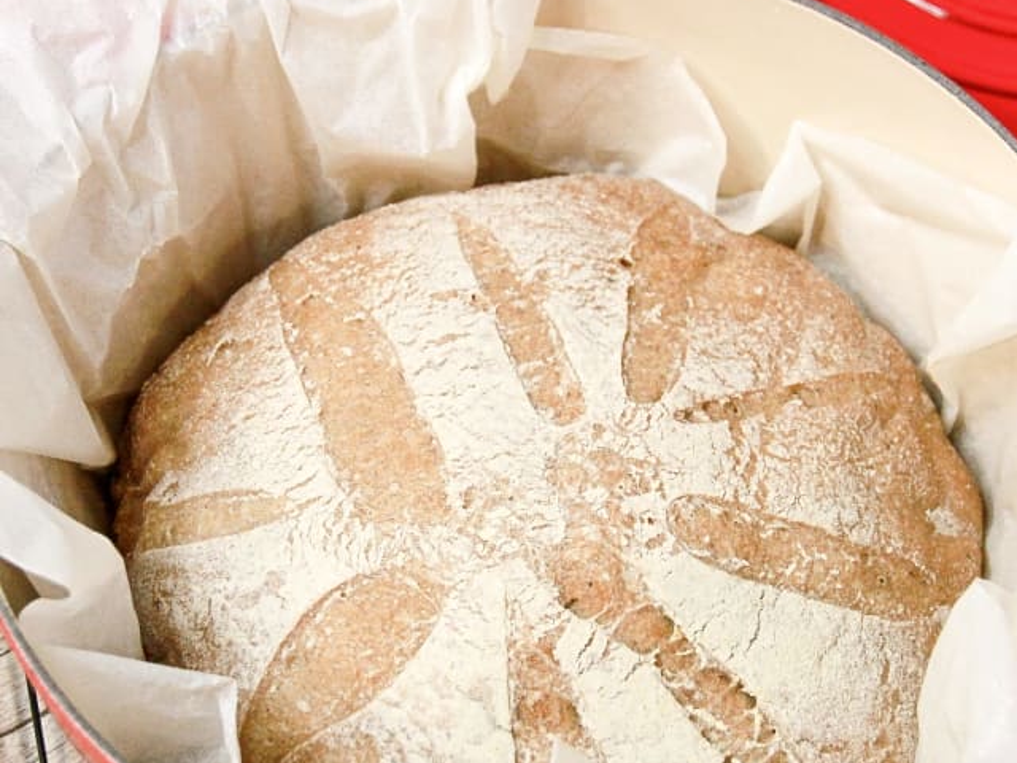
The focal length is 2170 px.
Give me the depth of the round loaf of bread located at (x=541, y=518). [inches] 20.0in
